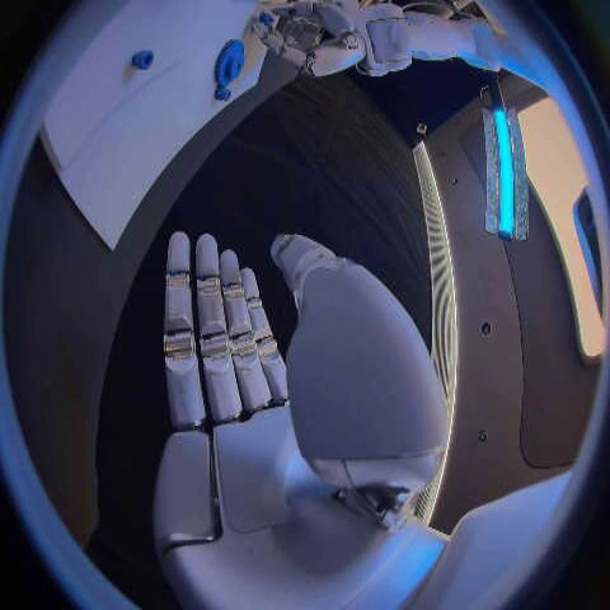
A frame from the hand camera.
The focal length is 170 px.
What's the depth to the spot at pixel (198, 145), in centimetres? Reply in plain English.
From the look of it, the spot at pixel (198, 145) is 20.7 cm from the camera.

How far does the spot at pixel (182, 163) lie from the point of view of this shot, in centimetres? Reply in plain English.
The distance between the lens and the spot at pixel (182, 163) is 19.1 cm.

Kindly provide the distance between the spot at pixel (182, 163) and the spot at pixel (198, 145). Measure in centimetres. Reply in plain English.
The segment joining the spot at pixel (182, 163) and the spot at pixel (198, 145) has a length of 4.3 cm.

